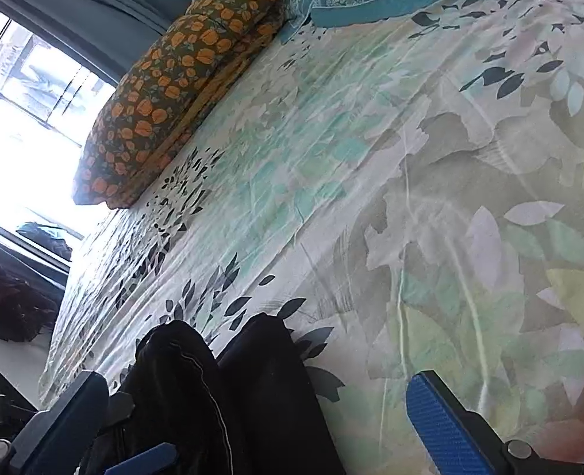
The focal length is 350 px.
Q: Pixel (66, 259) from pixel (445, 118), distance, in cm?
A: About 349.6 cm
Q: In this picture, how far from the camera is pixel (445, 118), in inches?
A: About 10.5 in
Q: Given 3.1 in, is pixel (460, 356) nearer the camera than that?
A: No
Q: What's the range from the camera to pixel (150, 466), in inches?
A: About 6.6 in
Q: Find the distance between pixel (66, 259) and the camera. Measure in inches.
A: About 114.4 in
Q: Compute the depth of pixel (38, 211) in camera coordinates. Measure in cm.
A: About 277.2 cm
